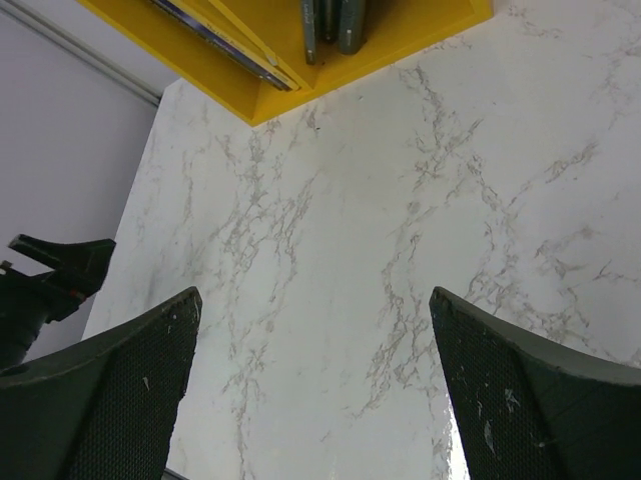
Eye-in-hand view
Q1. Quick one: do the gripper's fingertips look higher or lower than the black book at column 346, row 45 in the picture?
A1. lower

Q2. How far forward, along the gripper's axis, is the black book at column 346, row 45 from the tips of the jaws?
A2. 38.0 cm

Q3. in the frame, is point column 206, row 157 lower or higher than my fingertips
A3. higher

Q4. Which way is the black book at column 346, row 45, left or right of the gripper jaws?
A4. right

